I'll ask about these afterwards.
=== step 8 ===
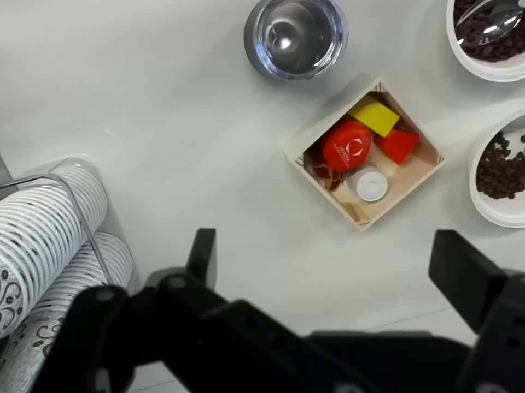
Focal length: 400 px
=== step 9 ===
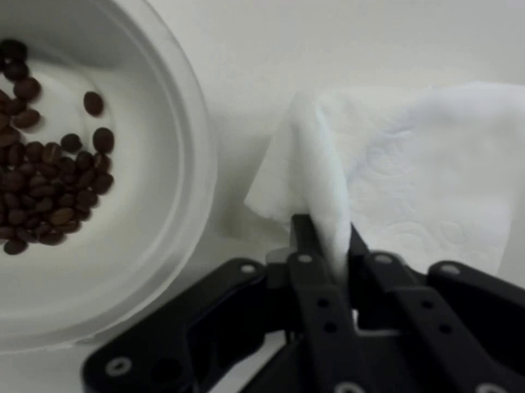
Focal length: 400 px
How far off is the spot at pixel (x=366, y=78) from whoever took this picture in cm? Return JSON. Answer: {"answer_cm": 20.7}
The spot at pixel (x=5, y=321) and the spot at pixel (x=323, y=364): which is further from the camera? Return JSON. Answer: {"answer": "spot at pixel (x=5, y=321)"}
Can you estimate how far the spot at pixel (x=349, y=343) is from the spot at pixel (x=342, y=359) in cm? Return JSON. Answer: {"answer_cm": 0.6}
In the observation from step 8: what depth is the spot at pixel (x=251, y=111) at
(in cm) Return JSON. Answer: {"answer_cm": 49.1}
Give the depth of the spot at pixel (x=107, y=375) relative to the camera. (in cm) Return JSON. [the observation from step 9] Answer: {"answer_cm": 7.9}
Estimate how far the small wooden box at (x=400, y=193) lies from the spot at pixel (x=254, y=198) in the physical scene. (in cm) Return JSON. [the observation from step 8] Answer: {"answer_cm": 18.2}
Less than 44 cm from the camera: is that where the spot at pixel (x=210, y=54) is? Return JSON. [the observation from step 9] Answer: {"answer": true}
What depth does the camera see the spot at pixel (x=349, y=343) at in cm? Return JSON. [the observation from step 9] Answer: {"answer_cm": 8.3}
